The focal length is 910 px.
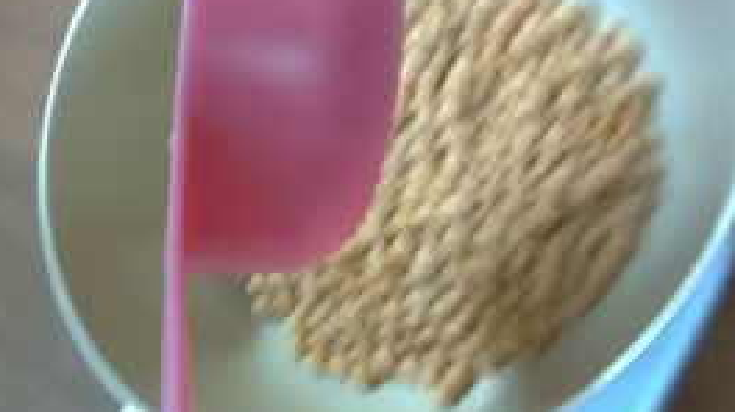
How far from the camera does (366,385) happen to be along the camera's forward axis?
0.243 m

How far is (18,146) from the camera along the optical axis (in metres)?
0.384

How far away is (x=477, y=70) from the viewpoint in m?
0.247

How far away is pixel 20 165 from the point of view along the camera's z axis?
380 mm

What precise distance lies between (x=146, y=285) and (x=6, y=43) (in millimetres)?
214

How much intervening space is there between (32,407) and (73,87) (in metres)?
0.165

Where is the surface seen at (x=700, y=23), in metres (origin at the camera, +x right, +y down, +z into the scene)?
(0.068, -0.037, 0.210)

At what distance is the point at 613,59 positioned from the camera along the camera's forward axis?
238 mm

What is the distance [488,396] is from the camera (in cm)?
22.7

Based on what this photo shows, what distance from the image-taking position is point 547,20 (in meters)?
0.245

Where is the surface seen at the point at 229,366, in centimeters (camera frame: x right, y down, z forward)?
(-3.8, 4.4, 24.3)

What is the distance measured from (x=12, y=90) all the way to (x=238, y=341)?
0.687 ft

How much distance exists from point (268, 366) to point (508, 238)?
72mm

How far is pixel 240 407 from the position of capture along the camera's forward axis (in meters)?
0.224

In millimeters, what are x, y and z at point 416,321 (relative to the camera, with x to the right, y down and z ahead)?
(12, 31, 241)

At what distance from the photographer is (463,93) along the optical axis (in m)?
0.246
